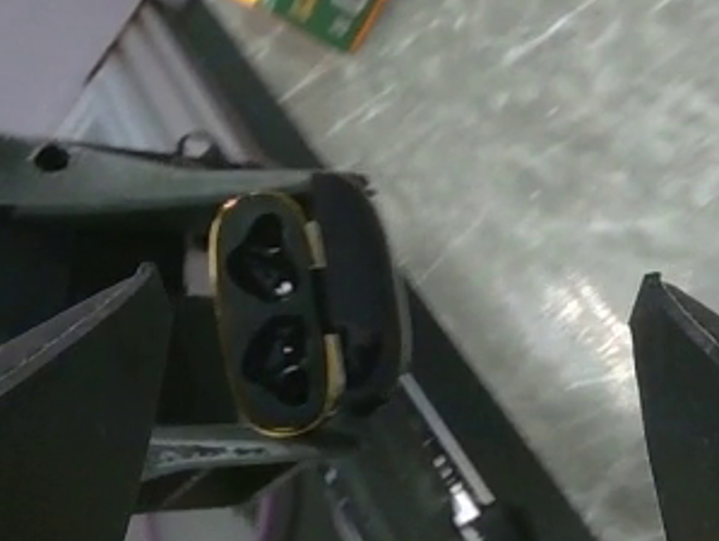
<question>Which of point 708,183 or point 208,128 is the shorter distance from the camera?</question>
<answer>point 708,183</answer>
<question>Which of point 263,97 or point 448,176 is the shorter distance from the camera?</question>
<answer>point 448,176</answer>
<question>Which of point 6,54 or point 583,167 is the shorter distance from the camera?</question>
<answer>point 583,167</answer>
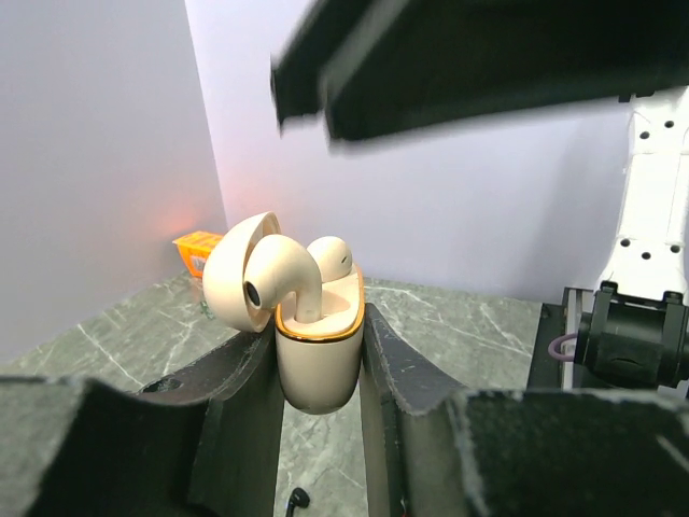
<question>Which of point 354,371 or point 378,229 is the shorter distance from the camera?</question>
<answer>point 354,371</answer>
<question>Which of point 199,296 or point 592,80 is the shorter distance from the camera?</question>
<answer>point 592,80</answer>
